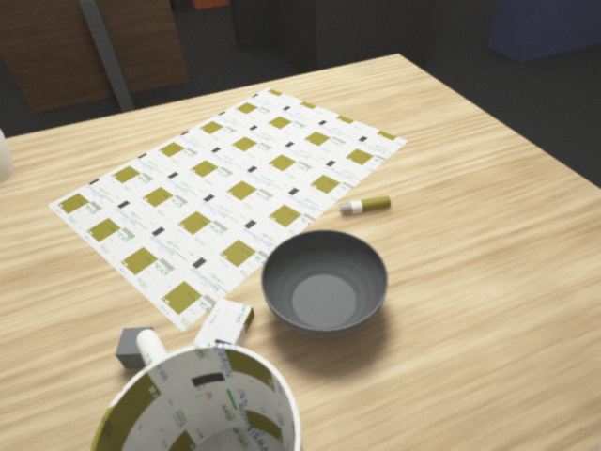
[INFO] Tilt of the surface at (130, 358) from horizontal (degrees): 89
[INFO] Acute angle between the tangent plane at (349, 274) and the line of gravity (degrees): 50
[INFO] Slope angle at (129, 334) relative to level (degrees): 0
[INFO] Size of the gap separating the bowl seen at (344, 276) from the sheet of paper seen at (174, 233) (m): 0.03
